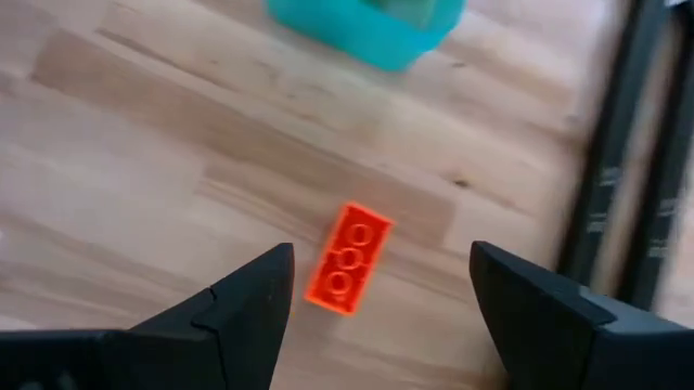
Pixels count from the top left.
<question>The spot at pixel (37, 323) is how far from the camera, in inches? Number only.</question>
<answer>8.1</answer>
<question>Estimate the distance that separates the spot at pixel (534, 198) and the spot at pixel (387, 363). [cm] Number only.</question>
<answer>16.4</answer>
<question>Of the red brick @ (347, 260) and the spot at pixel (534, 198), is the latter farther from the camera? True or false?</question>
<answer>true</answer>
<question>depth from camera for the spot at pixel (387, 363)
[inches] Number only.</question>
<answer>9.5</answer>
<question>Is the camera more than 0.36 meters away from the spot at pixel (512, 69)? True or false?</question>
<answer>false</answer>
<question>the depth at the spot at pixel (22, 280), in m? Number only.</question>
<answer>0.205</answer>
